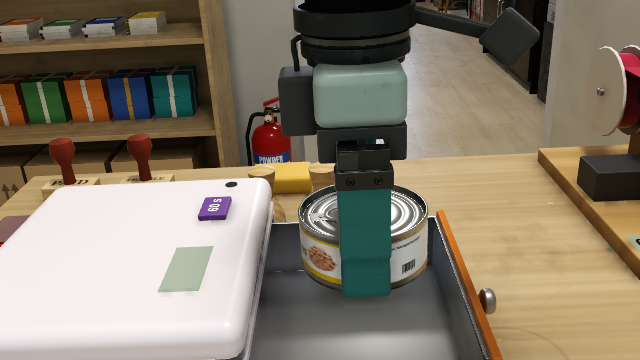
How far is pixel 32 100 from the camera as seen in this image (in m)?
2.211

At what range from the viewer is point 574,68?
2.127 metres

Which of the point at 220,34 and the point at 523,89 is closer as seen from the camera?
the point at 220,34

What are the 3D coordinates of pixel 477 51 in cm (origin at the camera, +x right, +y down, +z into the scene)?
(127.3, -103.9, 481.9)

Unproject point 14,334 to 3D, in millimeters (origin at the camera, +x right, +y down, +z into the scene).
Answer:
(-161, 82, 314)

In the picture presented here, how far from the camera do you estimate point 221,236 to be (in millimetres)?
396

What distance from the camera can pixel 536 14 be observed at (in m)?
3.494

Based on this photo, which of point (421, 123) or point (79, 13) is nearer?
point (79, 13)

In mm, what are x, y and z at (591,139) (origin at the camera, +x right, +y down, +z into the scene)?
(924, -138, 2029)

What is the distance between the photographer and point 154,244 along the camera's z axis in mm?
391

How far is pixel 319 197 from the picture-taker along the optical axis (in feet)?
1.371

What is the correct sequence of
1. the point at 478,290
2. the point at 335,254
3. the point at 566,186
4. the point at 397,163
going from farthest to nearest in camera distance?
the point at 397,163 > the point at 566,186 > the point at 478,290 > the point at 335,254

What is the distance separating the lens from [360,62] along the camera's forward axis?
319 millimetres

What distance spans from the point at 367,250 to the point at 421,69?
419.7cm

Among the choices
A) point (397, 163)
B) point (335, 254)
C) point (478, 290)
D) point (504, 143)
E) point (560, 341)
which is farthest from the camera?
point (504, 143)

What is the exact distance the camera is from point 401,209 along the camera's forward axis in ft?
1.293

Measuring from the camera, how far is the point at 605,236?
55.3cm

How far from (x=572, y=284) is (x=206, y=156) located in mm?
2065

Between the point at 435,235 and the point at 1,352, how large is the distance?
31.4 cm

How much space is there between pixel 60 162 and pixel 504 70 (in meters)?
3.971

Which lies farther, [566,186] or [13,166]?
[13,166]

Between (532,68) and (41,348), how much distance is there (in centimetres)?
367.9

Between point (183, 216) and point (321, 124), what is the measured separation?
0.156 meters
